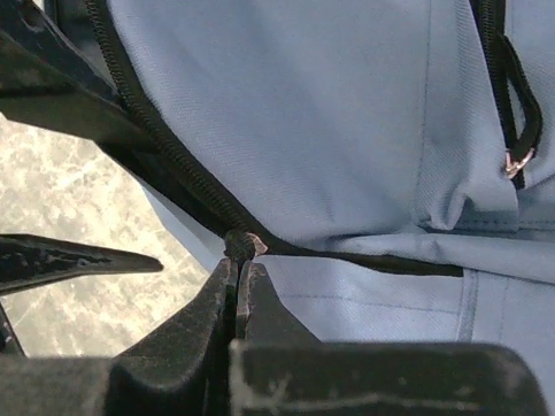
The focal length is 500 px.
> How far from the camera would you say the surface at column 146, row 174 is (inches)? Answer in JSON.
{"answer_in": 7.6}
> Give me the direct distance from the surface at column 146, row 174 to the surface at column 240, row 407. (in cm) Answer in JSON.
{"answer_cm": 17.1}
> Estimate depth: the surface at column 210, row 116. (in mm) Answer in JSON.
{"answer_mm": 195}
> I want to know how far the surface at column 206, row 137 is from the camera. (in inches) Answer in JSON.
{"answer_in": 7.6}
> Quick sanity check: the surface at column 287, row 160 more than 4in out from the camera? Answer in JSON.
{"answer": true}
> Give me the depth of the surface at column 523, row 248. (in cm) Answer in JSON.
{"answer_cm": 19.7}
